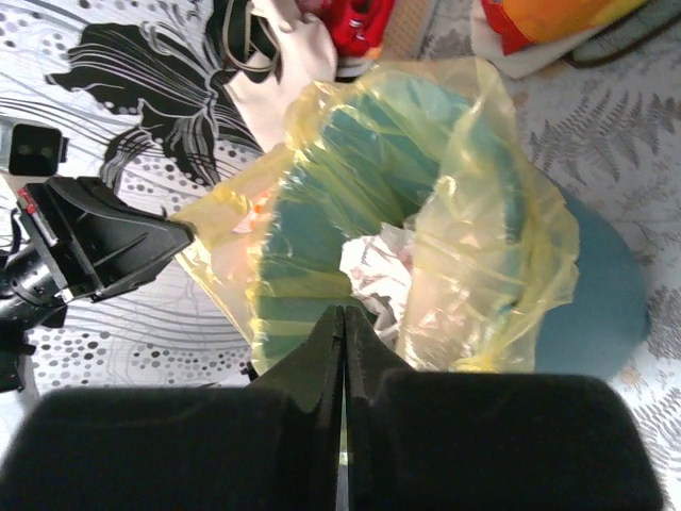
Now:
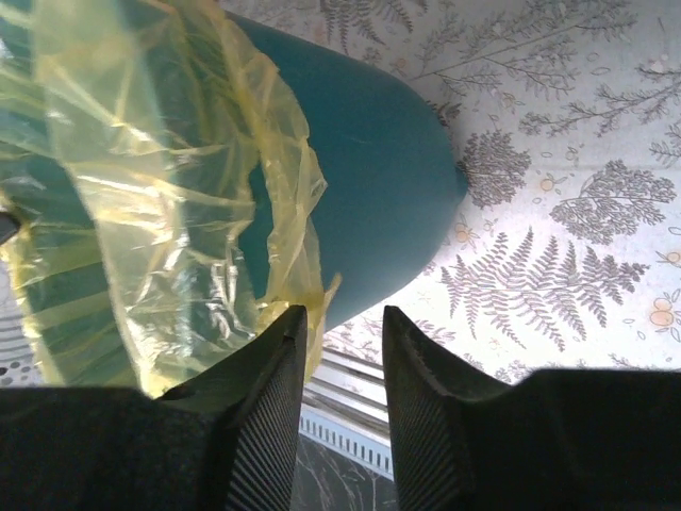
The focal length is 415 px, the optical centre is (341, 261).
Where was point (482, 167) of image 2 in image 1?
[667, 320]
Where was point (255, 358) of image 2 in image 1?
on the gripper
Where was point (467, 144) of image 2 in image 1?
[655, 293]
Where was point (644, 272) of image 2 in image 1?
out of view
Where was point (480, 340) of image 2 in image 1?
hidden
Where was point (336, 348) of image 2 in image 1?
hidden
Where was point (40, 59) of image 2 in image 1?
moved
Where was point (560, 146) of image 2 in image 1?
out of view
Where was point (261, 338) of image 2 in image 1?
on the gripper
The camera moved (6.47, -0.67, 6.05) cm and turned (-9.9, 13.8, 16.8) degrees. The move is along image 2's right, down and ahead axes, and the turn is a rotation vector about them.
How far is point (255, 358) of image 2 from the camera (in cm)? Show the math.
In image 1: it moves with the camera, so can't triangulate
Estimated depth ≈ 9.4 cm
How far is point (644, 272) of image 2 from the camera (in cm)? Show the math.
In image 1: out of view, so can't triangulate
Estimated depth ≈ 28.5 cm
